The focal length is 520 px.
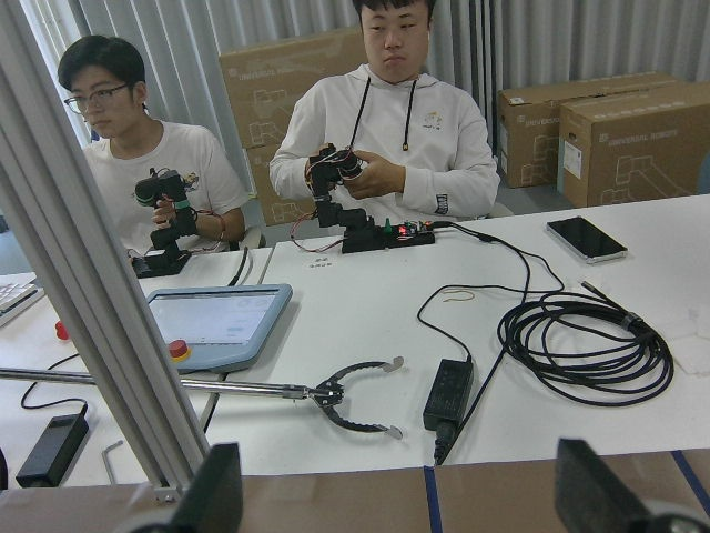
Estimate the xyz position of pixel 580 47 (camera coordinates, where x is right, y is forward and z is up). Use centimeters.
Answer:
(129.3, 297.9, 126.9)

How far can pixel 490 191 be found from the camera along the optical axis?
4.466ft

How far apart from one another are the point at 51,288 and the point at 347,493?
0.327 meters

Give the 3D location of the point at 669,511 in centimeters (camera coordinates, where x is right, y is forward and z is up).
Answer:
(27.0, 44.2, -21.1)

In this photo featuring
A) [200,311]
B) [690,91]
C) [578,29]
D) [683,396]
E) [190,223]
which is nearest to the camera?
[683,396]

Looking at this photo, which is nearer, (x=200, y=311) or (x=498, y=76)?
(x=200, y=311)

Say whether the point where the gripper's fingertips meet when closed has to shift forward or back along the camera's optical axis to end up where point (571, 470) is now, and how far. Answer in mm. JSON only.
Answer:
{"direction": "back", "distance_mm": 26}

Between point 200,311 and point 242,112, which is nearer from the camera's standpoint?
point 200,311

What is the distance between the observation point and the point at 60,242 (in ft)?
1.223

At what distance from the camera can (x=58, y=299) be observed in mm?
399

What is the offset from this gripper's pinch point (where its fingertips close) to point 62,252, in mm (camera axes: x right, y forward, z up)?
(-228, 218, 68)

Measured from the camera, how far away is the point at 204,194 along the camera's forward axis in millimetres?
1390

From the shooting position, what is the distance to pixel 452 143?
1345 mm

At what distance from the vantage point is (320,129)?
1386 mm

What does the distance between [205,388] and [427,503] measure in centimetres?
38.9

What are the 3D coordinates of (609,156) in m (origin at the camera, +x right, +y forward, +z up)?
(1.184, 2.421, 0.519)

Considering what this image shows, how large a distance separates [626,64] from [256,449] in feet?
10.616

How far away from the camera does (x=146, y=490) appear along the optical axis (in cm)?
54.3

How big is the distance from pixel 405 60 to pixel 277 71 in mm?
1544

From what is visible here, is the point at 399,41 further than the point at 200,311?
Yes

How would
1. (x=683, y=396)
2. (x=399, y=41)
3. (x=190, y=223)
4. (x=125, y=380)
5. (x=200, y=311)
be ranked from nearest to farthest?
1. (x=125, y=380)
2. (x=683, y=396)
3. (x=200, y=311)
4. (x=190, y=223)
5. (x=399, y=41)

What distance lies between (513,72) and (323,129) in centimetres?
211.0

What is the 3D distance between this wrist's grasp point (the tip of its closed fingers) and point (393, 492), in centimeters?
38.0

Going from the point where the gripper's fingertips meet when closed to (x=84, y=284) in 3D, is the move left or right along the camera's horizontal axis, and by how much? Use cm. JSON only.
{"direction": "left", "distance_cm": 21.8}

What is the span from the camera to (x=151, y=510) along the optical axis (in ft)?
1.720

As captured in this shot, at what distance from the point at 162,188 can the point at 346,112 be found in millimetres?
528

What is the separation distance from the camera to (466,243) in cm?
104.7
